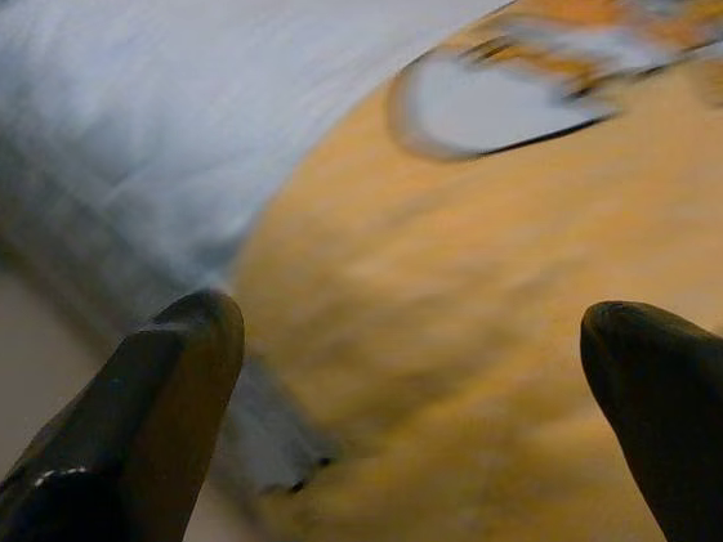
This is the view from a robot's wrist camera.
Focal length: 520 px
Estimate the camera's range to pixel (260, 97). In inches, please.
That's 16.0 in.
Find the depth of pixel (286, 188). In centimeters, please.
Approximately 33.2 cm.
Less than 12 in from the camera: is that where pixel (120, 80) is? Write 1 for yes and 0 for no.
0
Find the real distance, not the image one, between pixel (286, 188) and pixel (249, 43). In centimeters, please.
Best guess: 23.1 cm.
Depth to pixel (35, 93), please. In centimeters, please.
52.0 cm.
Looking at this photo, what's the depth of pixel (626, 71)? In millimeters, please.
Looks like 342 mm.
